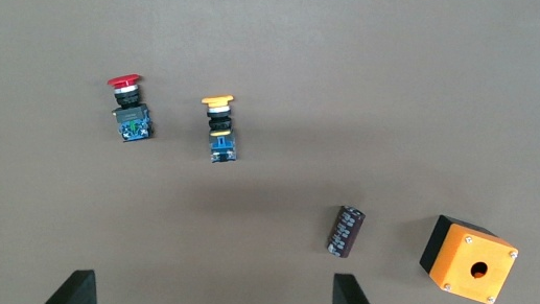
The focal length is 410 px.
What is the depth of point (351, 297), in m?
0.127
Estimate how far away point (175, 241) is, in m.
0.547
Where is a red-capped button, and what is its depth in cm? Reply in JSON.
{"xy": [126, 109], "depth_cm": 48.8}
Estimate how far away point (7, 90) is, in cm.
50.8
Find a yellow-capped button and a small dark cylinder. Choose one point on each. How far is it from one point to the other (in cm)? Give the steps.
Yellow-capped button: pixel (218, 129), depth ≈ 49.1 cm
Small dark cylinder: pixel (347, 230), depth ≈ 51.4 cm
Difference in the image plane ≈ 20.7 cm
Depth difference = 51.4 - 49.1 = 2.3 cm
Distance = √(difference in the image plane² + depth difference²) = √(20.7² + 2.3²) = 20.8 cm
